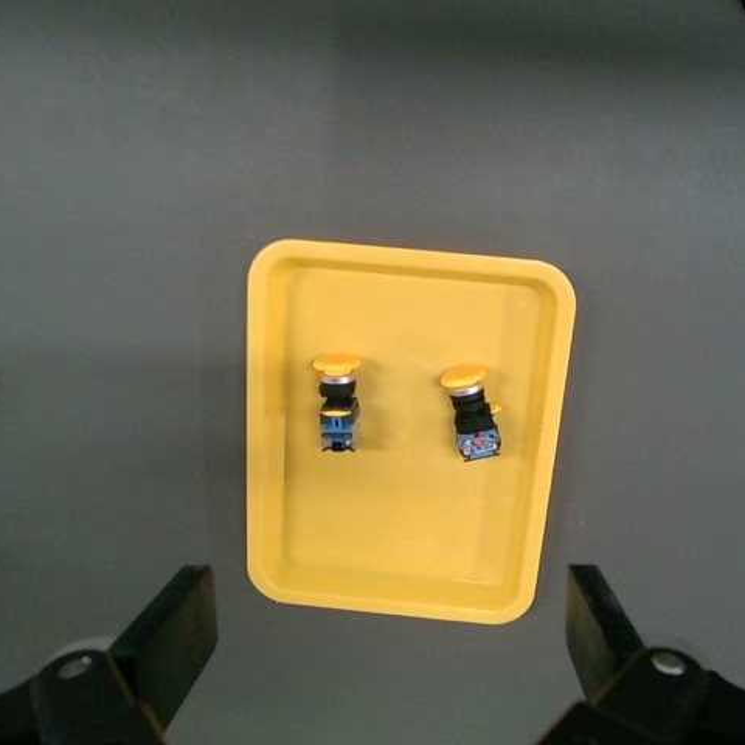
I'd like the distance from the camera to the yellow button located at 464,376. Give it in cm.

Estimated at 49.9 cm.

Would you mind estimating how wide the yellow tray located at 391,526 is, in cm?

26.6 cm

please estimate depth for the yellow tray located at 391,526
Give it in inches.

Around 22.4 in.

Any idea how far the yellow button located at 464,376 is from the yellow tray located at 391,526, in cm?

Around 17.1 cm.

